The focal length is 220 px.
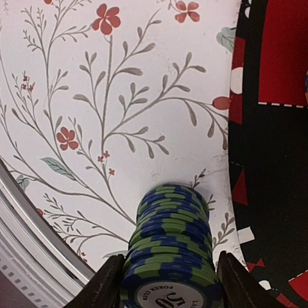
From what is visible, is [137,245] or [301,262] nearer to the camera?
[137,245]

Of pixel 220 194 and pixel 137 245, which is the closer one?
pixel 137 245

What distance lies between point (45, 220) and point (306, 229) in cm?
19.2

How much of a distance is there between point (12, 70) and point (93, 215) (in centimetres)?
11.9

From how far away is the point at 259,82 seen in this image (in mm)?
101

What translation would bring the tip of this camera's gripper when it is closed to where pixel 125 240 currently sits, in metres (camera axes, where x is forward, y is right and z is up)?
(0.051, -0.027, -0.008)

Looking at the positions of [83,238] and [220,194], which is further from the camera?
[83,238]

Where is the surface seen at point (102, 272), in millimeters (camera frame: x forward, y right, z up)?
(77, -21, -47)

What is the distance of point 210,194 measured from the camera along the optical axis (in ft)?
0.408

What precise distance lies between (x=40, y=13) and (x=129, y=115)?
98 mm

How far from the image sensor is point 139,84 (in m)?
0.115

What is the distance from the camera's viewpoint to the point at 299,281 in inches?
5.03

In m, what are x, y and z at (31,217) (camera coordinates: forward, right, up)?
(0.158, -0.102, -0.053)

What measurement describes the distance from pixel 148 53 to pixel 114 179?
3.03 inches

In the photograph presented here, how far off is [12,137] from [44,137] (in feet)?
0.107

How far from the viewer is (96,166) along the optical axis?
13.3 centimetres

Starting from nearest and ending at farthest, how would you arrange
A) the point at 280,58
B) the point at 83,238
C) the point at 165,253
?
1. the point at 165,253
2. the point at 280,58
3. the point at 83,238

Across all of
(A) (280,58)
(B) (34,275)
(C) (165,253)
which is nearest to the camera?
(C) (165,253)

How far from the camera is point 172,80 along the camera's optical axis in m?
0.111

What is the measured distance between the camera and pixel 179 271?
6.6cm

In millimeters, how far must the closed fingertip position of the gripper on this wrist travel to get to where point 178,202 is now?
31

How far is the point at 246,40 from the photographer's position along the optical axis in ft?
0.315

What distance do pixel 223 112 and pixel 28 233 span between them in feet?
0.601

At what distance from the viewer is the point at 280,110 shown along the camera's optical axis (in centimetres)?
10.2

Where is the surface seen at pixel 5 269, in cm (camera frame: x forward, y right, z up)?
(19.4, -17.7, -13.6)

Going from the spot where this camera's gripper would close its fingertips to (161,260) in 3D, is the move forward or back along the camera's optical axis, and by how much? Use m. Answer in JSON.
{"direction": "back", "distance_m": 0.023}

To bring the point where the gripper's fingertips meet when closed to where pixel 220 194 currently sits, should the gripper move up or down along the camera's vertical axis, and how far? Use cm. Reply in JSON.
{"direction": "up", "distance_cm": 2.8}
